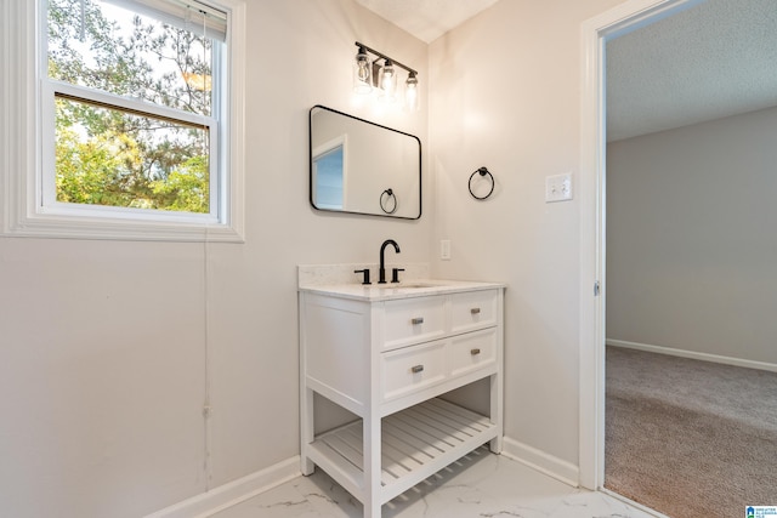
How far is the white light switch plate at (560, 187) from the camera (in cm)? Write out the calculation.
Endpoints: (558, 174), (558, 201)
Actual span ≈ 13.0 cm
Span in the image = 201 - 174 = 27 px
Focal length ≈ 350 px
Depth = focal length * actual span / span in the image = 350 * 13.0 / 27 = 168.5 cm
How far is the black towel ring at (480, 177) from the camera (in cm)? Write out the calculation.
Endpoints: (481, 166), (481, 201)
Actual span ≈ 19.4 cm
Span in the image = 201 - 166 = 35 px
Depth = focal length * actual span / span in the image = 350 * 19.4 / 35 = 194.0 cm
